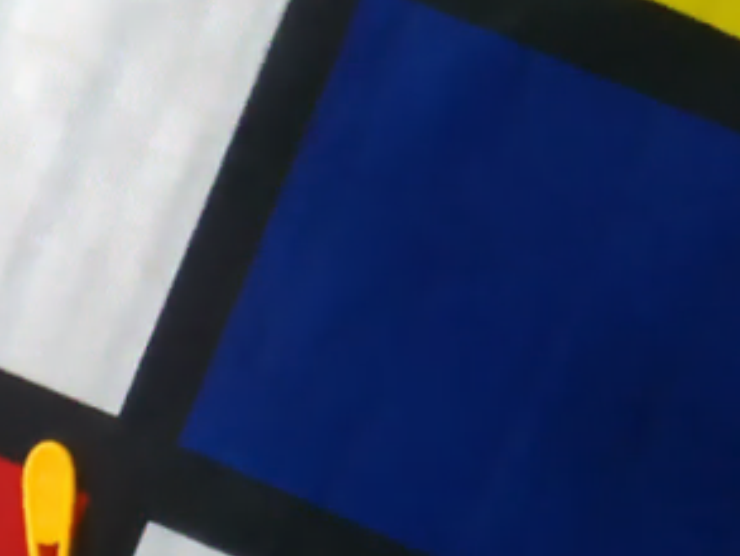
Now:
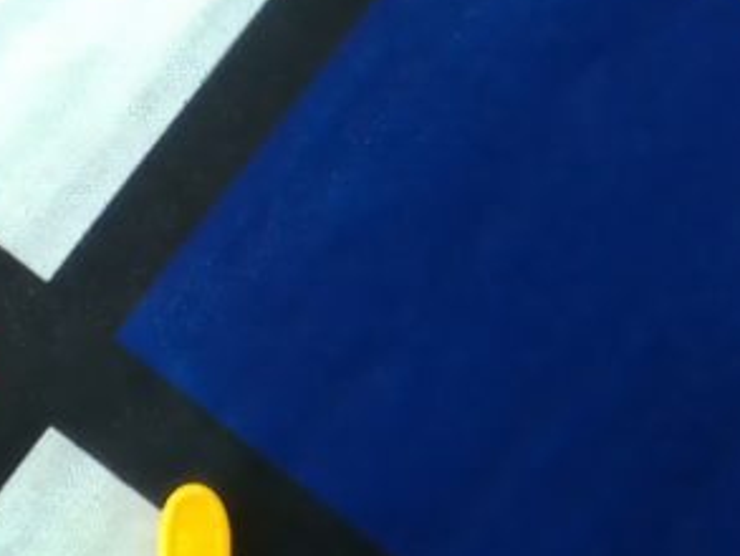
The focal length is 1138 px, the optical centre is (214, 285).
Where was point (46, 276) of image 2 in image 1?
[115, 413]
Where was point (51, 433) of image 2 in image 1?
[151, 525]
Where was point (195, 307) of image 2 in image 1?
[230, 406]
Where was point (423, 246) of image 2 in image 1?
[384, 317]
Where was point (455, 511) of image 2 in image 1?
[461, 503]
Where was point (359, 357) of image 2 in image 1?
[360, 410]
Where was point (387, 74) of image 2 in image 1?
[324, 198]
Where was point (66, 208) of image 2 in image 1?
[116, 360]
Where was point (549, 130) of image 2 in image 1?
[455, 206]
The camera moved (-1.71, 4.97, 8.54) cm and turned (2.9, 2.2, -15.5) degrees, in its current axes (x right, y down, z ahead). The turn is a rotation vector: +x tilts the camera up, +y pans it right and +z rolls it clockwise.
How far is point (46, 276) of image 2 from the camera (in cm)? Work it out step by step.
In image 1: (115, 413)
Lens distortion: small
With the camera's turn undone = (115, 413) rotated by (-2.9, -2.2, 15.5) degrees = (32, 434)
Parallax in y = 434 − 276 = 158 px
Pixels from centre = 434 − 285 = 149 px
Depth = (focal length × move down − pixels from centre × move ahead) ÷ parallax = (1138 × 4.97 − 149 × 8.54) ÷ 158 = (5655.86 − 1272.46) ÷ 158 = 4383.4 ÷ 158 = 27.7 cm
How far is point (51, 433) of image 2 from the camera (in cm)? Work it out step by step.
In image 1: (151, 525)
Lens distortion: small
With the camera's turn undone = (151, 525) rotated by (-2.9, -2.2, 15.5) degrees = (36, 554)
Parallax in y = 554 − 433 = 121 px
Pixels from centre = 554 − 285 = 269 px
Depth = (focal length × move down − pixels from centre × move ahead) ÷ parallax = (1138 × 4.97 − 269 × 8.54) ÷ 121 = (5655.86 − 2297.26) ÷ 121 = 3358.6 ÷ 121 = 27.8 cm
